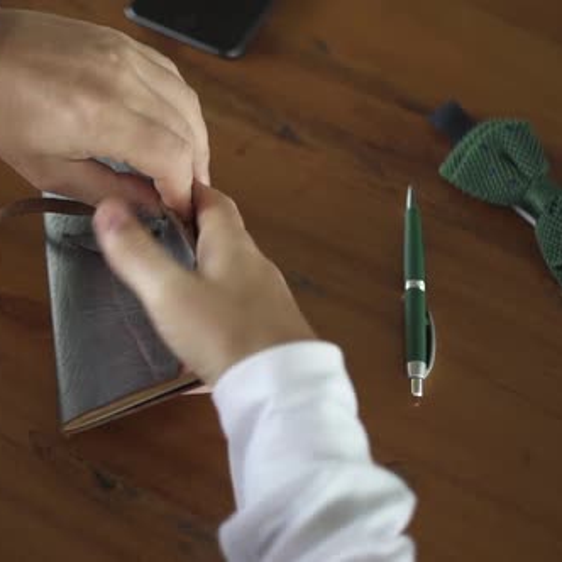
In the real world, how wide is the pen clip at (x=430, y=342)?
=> 5 mm
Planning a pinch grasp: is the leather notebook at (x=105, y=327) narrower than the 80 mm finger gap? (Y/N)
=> N
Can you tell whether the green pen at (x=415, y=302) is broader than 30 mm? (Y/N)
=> N
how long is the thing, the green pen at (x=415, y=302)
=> 133 mm
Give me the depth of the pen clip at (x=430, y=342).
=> 913 mm
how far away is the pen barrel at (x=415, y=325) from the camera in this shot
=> 907 mm
